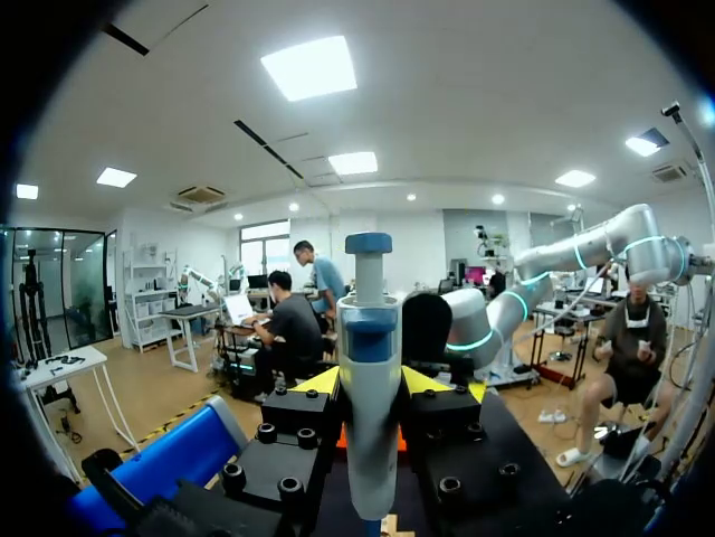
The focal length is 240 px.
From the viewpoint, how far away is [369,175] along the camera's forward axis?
11.384ft

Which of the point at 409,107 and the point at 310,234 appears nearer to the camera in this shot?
the point at 409,107

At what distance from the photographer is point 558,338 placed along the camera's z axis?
289.3 cm

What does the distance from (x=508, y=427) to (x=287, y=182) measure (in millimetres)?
3992

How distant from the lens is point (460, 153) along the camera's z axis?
2661 mm

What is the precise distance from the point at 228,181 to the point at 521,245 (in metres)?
6.368

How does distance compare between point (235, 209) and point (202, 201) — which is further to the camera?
point (235, 209)

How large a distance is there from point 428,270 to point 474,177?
7.987ft

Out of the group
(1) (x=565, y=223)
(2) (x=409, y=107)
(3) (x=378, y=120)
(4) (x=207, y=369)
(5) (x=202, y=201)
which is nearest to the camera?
(2) (x=409, y=107)

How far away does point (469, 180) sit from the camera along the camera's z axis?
11.633 ft

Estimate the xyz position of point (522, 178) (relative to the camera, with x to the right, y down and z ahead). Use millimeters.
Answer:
(2608, -1732, 3162)

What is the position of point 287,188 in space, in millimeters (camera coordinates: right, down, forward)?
(-1421, -1595, 3751)

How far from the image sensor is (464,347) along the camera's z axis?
411 mm

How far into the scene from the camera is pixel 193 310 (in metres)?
2.554

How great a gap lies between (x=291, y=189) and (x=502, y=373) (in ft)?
13.462

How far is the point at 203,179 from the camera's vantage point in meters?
2.608

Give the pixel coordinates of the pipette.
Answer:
(369, 425)

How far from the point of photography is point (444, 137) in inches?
89.58
